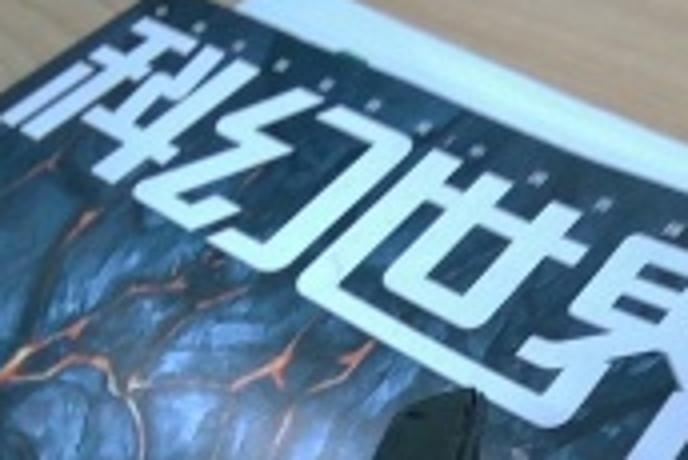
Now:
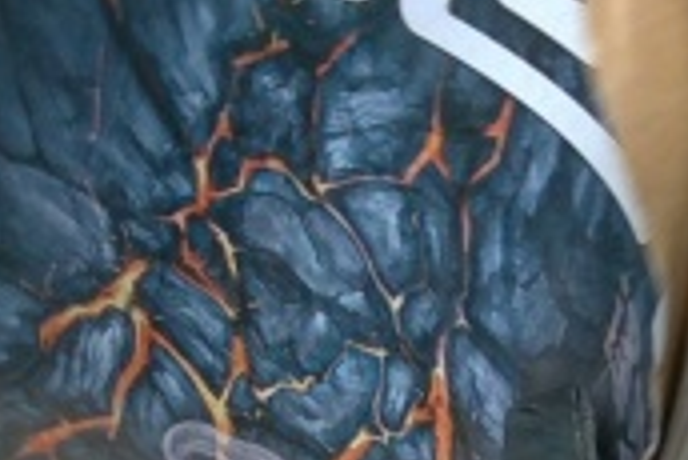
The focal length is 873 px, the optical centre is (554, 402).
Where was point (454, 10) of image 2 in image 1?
moved
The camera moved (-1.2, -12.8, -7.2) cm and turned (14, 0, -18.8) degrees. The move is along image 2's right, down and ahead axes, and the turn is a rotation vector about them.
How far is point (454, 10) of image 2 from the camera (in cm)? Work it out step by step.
Match in image 1: it moved, so can't triangulate
Depth ≈ 9.0 cm
